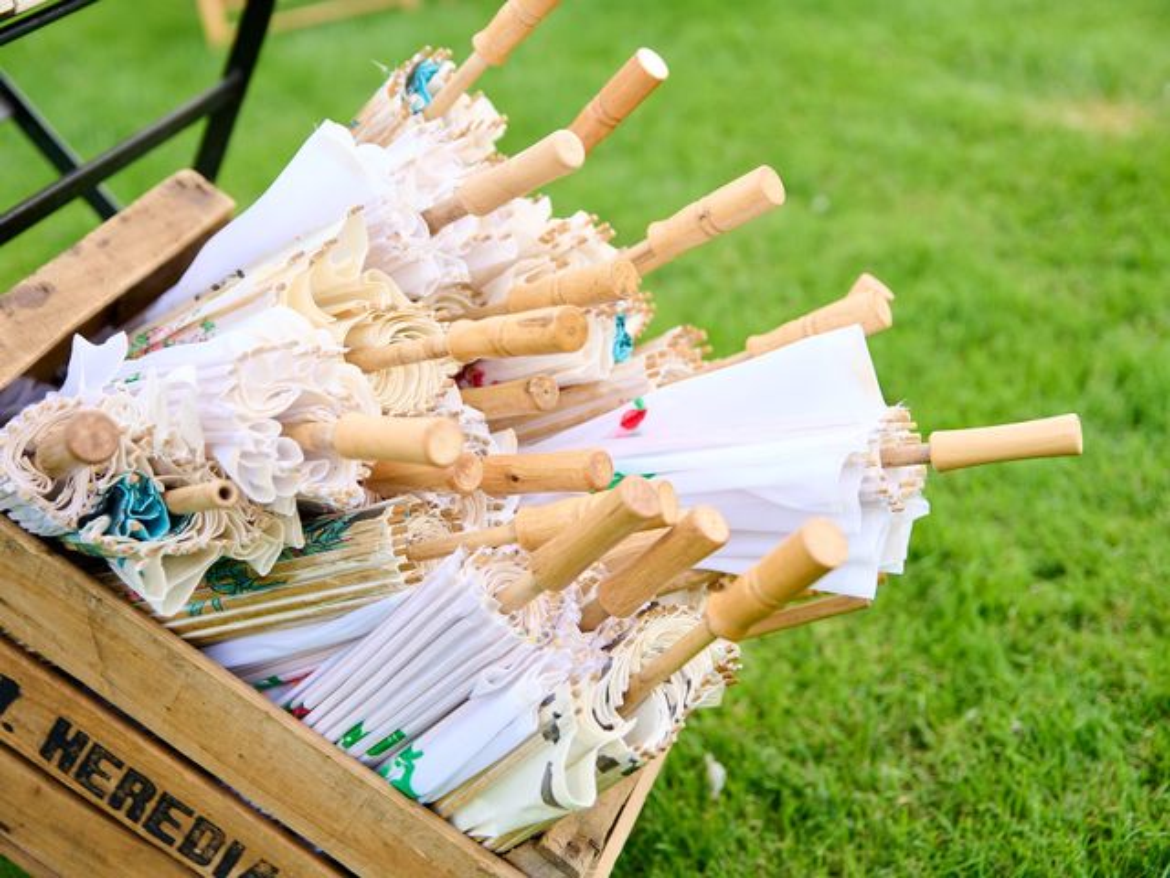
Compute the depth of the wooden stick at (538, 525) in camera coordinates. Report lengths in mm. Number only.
1221
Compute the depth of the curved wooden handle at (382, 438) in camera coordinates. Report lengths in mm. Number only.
1134
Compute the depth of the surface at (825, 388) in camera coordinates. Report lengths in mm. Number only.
1360
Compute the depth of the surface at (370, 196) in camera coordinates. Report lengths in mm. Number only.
1323
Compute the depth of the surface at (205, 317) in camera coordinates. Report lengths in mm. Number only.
1309
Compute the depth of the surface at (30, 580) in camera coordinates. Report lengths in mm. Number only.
1243
